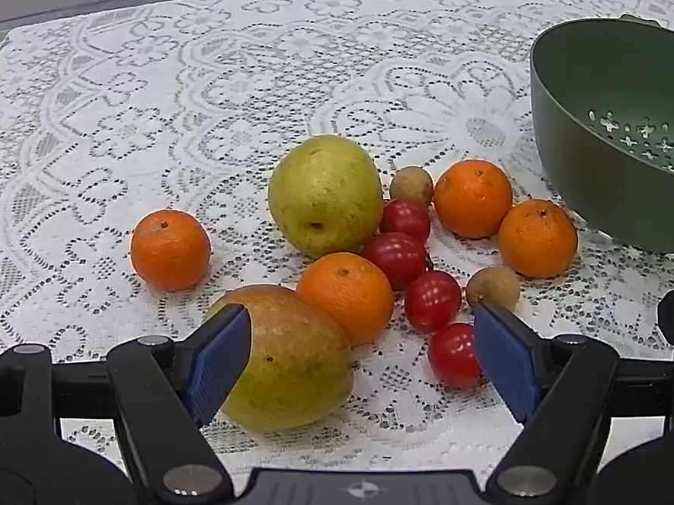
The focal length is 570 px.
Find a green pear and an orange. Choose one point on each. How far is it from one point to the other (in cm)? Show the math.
Green pear: pixel (327, 194), depth ≈ 28.2 cm
Orange: pixel (343, 284), depth ≈ 26.2 cm
Difference across the image ≈ 4.2 cm
Depth difference = 28.2 - 26.2 = 2.0 cm
Total distance = √(difference across the image² + depth difference²) = √(4.2² + 2.0²) = 4.7 cm
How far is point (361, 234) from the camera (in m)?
0.293
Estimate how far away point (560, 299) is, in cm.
29.3
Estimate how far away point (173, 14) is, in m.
0.579
